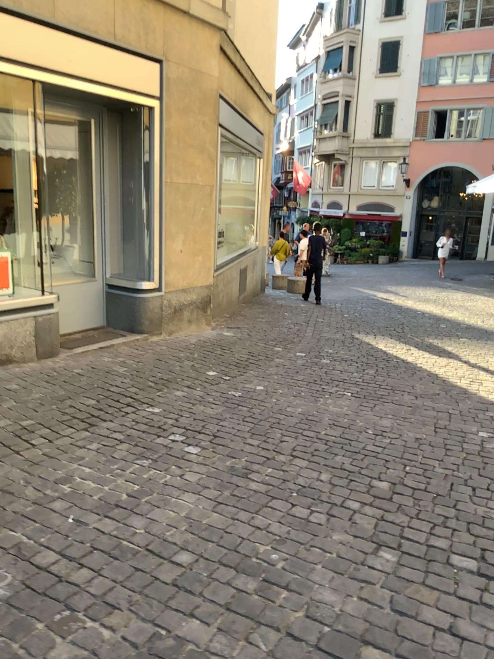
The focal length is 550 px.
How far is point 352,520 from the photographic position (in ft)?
8.28

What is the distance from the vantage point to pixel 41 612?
181 centimetres

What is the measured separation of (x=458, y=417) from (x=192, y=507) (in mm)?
2407

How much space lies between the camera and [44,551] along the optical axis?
7.03 ft

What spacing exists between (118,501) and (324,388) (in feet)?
7.91

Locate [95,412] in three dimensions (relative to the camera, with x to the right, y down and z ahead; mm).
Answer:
(-1011, 601, 3658)

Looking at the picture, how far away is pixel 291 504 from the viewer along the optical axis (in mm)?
2637

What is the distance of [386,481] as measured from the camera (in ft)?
9.69

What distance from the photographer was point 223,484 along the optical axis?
2.79 metres

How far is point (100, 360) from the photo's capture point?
4859 mm

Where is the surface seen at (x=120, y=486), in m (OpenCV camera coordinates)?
(-0.62, 0.81, 2.68)

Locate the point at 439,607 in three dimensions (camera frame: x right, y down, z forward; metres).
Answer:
(0.70, 1.03, 1.97)

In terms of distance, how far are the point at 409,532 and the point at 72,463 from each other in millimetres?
1730

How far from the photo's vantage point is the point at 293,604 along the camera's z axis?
1.94m

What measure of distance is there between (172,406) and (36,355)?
165cm

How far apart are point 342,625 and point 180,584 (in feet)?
1.94

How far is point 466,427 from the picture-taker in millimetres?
3891

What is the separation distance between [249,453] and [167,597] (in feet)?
4.36
